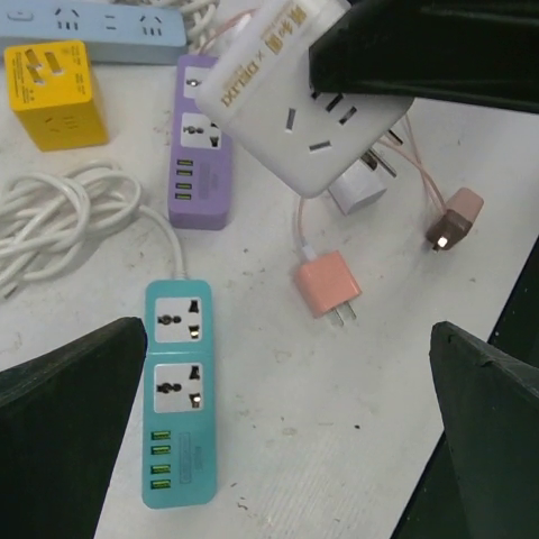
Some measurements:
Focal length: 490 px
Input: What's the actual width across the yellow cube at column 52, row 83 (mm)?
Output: 64 millimeters
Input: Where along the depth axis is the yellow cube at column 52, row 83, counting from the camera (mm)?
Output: 368 millimeters
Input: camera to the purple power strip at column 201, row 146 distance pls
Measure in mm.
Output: 410 millimeters
